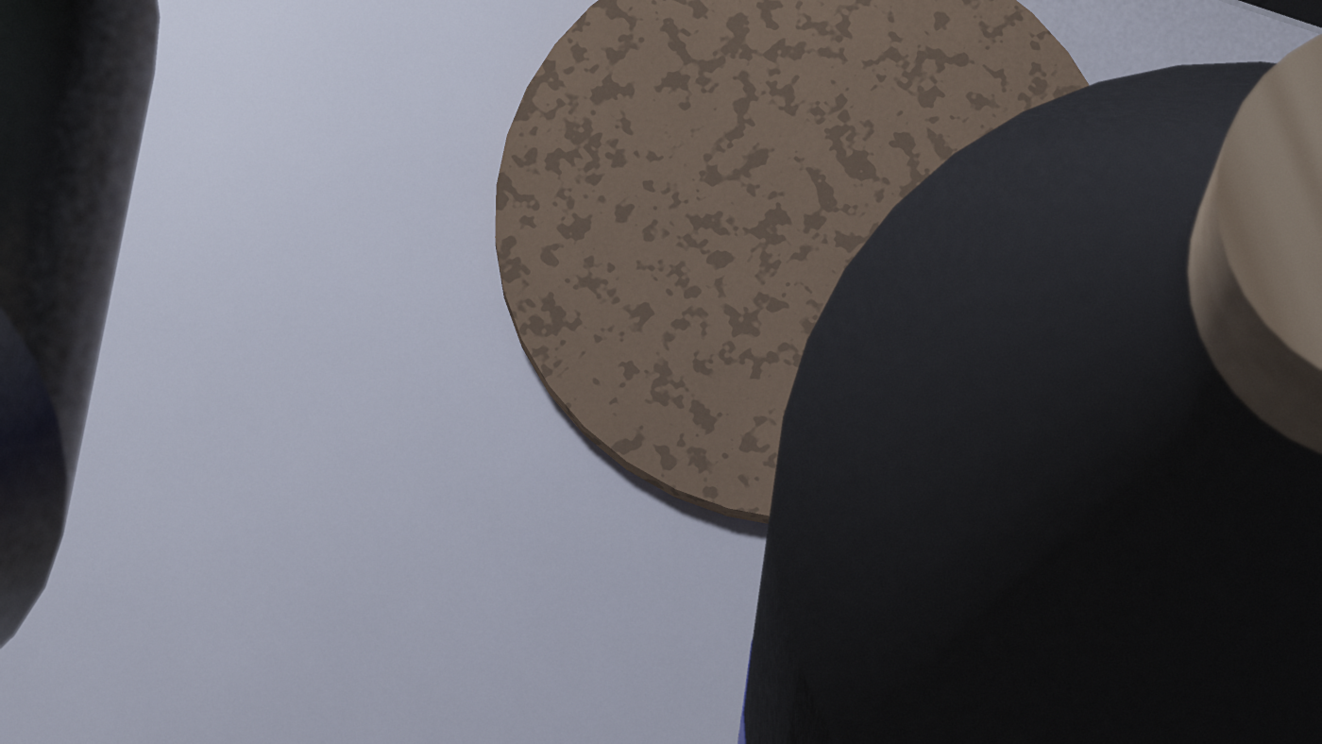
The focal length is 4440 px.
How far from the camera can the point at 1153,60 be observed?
0.663 m

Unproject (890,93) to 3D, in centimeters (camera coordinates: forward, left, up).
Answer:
(65.6, -3.4, 4.1)

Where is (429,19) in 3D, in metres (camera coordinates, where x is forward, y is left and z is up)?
(0.663, 0.035, 0.053)

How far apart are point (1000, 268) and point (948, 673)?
0.034m

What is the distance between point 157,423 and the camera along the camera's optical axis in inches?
25.27

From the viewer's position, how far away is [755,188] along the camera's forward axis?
0.651m

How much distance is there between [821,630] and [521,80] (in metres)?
0.281

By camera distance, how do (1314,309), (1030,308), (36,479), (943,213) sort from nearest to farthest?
(36,479) < (1314,309) < (1030,308) < (943,213)

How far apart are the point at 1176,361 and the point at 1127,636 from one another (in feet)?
0.090

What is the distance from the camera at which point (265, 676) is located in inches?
24.81

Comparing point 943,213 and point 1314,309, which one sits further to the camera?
point 943,213

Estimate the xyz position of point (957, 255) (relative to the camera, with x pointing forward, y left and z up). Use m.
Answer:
(0.384, -0.026, 0.010)

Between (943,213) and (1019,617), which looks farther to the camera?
(943,213)

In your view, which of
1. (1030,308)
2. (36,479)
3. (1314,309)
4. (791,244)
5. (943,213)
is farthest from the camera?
(791,244)

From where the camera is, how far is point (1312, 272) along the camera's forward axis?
321 mm

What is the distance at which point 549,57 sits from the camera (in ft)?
2.155

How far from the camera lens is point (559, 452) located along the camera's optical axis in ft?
2.105

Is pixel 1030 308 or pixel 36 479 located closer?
pixel 36 479

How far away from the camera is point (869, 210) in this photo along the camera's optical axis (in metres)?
0.650

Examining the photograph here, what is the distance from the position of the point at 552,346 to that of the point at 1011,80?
8.0cm

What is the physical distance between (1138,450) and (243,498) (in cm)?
30.5

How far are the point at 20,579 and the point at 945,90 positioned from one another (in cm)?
38.7

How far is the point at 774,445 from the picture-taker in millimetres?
638
